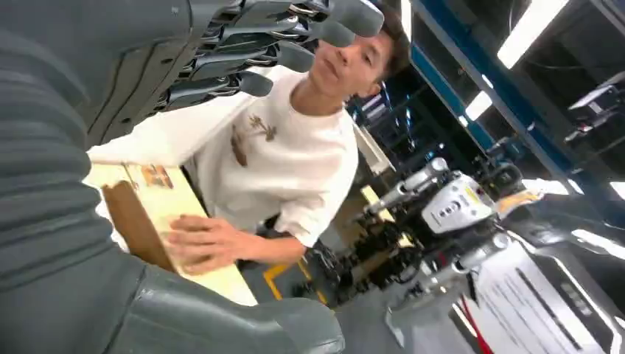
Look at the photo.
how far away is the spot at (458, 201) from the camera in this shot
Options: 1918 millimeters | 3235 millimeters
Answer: 1918 millimeters
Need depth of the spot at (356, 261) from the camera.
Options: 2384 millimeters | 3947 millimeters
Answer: 2384 millimeters
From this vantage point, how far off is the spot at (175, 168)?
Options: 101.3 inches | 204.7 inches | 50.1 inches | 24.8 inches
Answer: 24.8 inches
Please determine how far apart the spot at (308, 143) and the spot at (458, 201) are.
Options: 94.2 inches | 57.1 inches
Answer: 57.1 inches
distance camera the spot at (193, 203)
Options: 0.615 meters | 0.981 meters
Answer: 0.615 meters
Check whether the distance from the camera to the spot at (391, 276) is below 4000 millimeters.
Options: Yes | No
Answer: Yes
